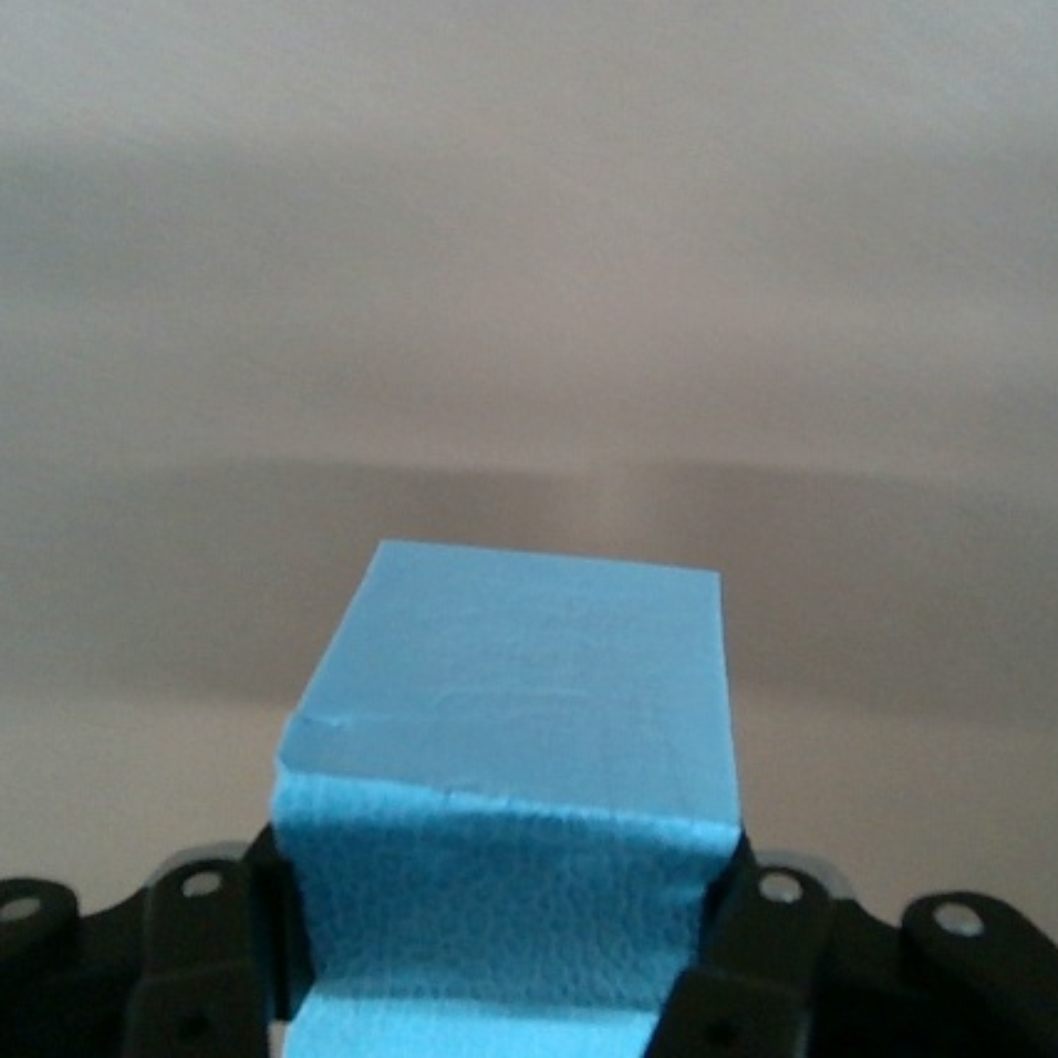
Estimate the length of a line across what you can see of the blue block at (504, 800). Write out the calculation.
Real size ≈ 5.8 cm
Endpoints: (273, 798), (737, 803)
Apparent size = √((737 - 273)² + (803 - 798)²) = 464 px
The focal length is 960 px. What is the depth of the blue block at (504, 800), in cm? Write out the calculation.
Distance from the camera = focal length × real size / apparent size = 960 × 5.8 / 464 = 12.0 cm
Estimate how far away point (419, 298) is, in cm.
22.0
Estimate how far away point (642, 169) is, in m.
0.21
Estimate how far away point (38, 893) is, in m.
0.11
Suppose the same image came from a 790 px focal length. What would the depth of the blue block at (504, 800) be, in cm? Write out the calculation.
Distance from the camera = focal length × real size / apparent size = 790 × 5.8 / 464 = 9.9 cm
